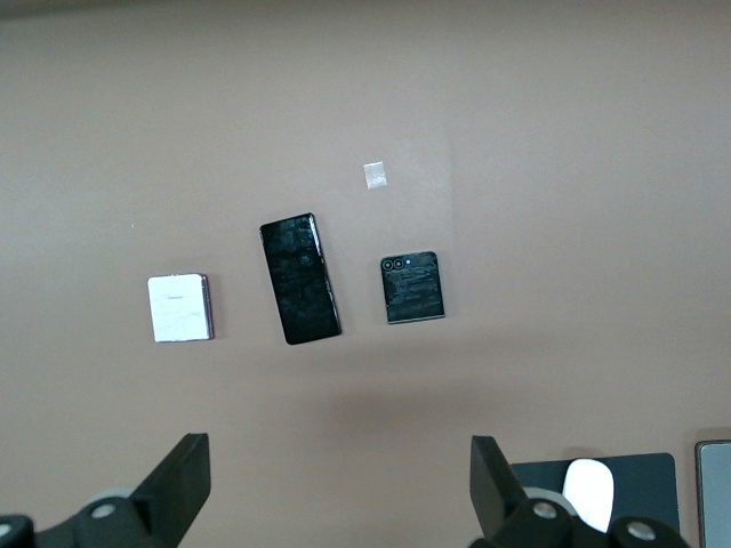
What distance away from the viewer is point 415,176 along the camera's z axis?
546mm

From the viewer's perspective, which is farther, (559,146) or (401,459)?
(401,459)

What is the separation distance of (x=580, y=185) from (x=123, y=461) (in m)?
0.696

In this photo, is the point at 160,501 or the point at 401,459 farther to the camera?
the point at 401,459

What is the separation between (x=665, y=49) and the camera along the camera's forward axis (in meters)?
0.512

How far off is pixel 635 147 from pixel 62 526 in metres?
0.610

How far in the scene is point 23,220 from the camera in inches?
23.18

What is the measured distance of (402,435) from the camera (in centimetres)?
56.7

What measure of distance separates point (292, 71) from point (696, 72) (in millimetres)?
477

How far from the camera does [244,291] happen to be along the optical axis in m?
0.574

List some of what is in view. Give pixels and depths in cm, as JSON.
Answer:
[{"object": "slab", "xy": [298, 279], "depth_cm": 55.8}, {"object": "flip phone", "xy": [411, 288], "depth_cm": 55.1}, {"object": "lilac phone", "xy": [182, 308], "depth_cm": 56.6}]

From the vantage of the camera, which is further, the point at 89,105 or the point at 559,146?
the point at 89,105

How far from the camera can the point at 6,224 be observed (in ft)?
1.939

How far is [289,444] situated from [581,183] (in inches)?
19.43

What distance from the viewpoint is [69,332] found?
1.951 ft

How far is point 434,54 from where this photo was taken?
533mm

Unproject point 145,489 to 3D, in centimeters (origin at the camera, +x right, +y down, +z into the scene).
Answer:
(-5.9, 5.6, 11.6)

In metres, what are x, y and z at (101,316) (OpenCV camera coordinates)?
(-0.360, 0.051, 0.590)
